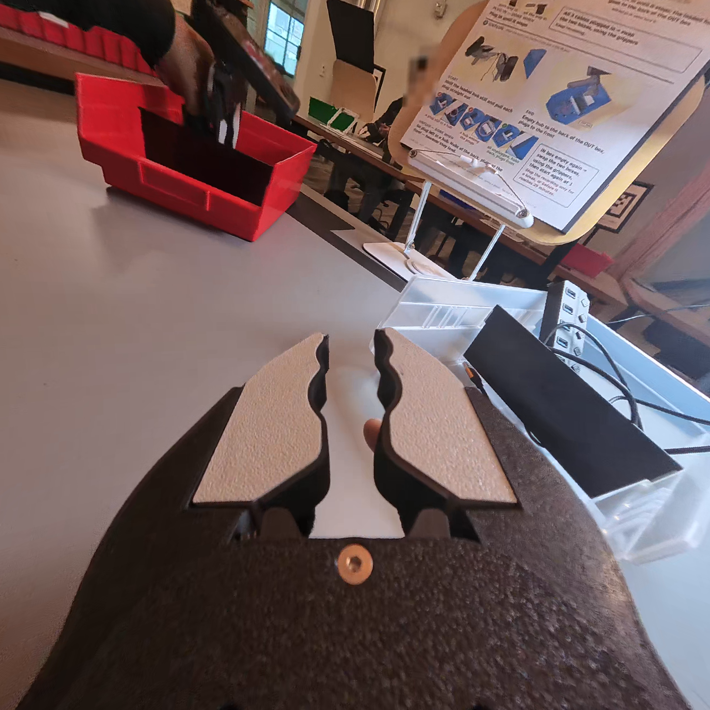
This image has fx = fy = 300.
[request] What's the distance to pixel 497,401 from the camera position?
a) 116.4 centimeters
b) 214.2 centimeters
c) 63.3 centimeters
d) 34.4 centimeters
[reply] d
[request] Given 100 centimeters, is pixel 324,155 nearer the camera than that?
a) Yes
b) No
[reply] b
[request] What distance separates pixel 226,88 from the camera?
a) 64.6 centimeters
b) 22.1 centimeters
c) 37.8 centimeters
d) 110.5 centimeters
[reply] c
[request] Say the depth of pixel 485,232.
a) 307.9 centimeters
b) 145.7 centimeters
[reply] b
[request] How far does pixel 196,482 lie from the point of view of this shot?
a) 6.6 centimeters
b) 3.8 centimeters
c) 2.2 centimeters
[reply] a
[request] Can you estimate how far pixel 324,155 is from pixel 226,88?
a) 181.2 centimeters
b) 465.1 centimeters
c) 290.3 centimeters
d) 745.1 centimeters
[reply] a
